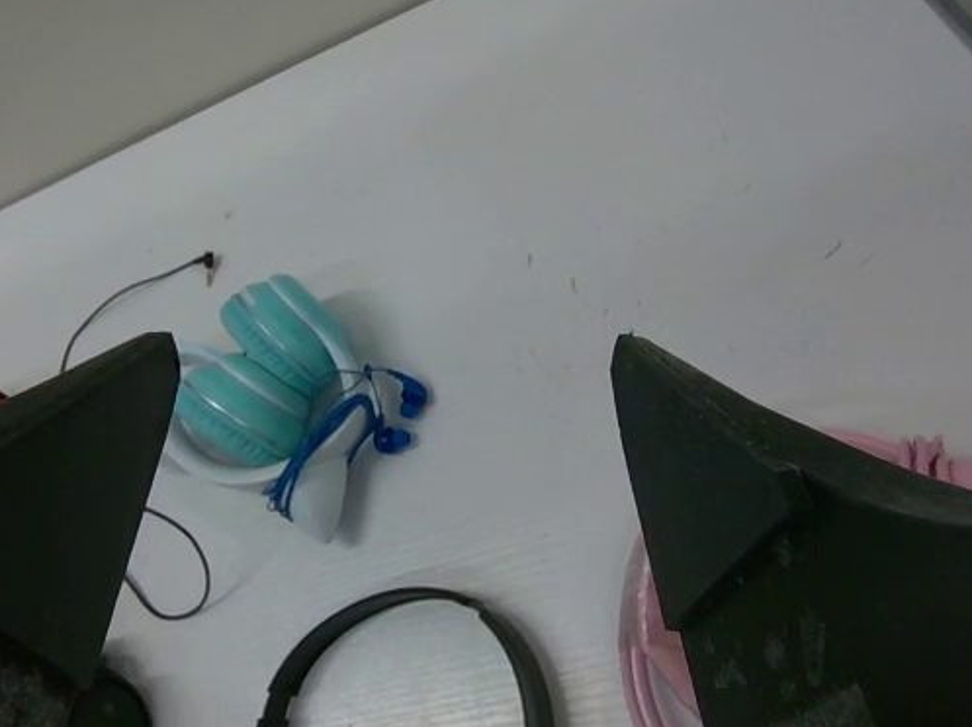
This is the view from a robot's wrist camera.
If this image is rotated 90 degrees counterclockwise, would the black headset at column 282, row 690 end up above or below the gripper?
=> Below.
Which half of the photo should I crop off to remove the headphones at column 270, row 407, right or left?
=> Left.
